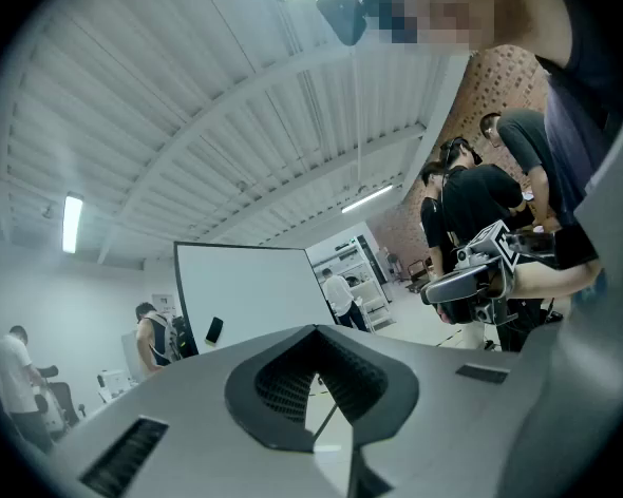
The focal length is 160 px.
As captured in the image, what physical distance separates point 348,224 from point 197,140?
145.69 inches

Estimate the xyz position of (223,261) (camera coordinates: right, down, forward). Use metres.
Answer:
(-0.515, 0.074, 0.869)

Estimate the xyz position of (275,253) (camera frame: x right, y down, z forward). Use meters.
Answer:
(-0.300, 0.040, 1.294)

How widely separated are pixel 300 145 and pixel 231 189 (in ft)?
3.785

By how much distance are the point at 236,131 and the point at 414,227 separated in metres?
4.709

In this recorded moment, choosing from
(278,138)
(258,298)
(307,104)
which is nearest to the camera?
(258,298)

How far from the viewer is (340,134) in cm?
189.1

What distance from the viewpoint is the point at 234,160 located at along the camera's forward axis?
1.681m

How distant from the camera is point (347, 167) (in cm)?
261.5

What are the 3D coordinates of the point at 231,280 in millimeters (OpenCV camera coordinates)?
(-457, 181, 858)

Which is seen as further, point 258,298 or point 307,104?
point 307,104

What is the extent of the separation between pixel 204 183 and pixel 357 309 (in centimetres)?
298.2

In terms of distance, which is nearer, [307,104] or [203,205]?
[307,104]

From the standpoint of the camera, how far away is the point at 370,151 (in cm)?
218.7

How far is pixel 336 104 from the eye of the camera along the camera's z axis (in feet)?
4.716

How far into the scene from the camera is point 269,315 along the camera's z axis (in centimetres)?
94.9

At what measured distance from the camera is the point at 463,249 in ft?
0.691

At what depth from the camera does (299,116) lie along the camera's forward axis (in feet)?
4.777

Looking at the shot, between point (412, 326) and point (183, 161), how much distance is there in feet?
13.981

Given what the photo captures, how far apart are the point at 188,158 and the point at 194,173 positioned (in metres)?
0.235

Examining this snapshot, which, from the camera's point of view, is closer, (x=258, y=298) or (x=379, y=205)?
(x=258, y=298)

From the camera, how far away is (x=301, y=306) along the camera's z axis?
123.3cm

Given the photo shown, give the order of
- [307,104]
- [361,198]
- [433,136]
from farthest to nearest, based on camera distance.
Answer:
[361,198] → [433,136] → [307,104]
